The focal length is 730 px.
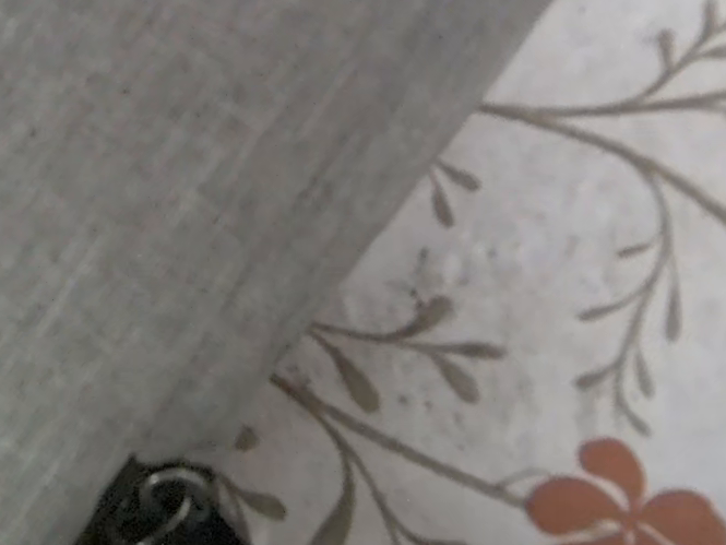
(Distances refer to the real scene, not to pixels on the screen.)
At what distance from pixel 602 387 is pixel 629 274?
0.044 feet

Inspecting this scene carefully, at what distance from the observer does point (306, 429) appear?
0.336 ft

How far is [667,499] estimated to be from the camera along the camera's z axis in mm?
99

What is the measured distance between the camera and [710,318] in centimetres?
10.1

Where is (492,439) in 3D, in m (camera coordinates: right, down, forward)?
(0.015, 0.020, 0.101)

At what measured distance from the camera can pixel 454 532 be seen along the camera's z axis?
0.100m

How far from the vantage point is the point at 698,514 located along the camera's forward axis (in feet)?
0.322

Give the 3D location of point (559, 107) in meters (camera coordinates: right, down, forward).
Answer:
(0.024, -0.020, 0.106)

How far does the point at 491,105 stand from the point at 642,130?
0.70 inches

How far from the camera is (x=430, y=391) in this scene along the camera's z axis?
0.102 m

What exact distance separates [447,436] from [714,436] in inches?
1.14

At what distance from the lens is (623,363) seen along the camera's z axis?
10.1 centimetres

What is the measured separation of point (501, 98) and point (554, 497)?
4.8cm

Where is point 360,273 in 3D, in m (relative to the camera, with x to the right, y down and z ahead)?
(-0.001, 0.000, 0.105)

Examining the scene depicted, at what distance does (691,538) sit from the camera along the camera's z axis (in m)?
0.098

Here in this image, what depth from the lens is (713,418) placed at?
0.327ft

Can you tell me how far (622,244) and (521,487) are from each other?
3.1 cm

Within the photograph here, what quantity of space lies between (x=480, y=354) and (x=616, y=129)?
3.1 centimetres
